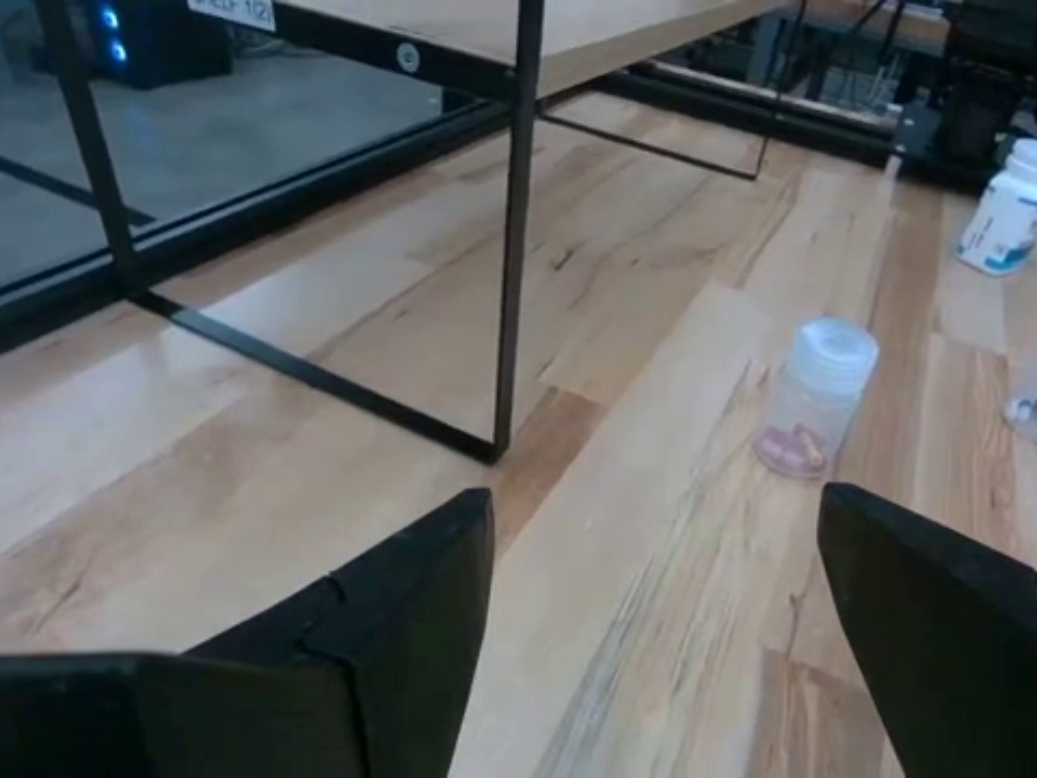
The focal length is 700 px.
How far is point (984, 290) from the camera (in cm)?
47.3
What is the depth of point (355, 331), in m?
0.336
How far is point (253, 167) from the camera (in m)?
2.420
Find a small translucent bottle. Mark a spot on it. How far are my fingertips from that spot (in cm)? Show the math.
Where the fingertips would meet: at (656, 519), depth ≈ 11.0 cm
Small translucent bottle: at (832, 357), depth ≈ 26.6 cm
Ahead = object depth - fingertip depth = 26.6 - 11.0 = 15.6 cm
Right of the fingertips ≈ 8.2 cm
Down from the fingertips ≈ -3.4 cm
Straight-line distance = sqrt(ahead^2 + right^2 + down^2) = sqrt(15.6^2 + 8.2^2 + (-3.4)^2) = 17.9 cm
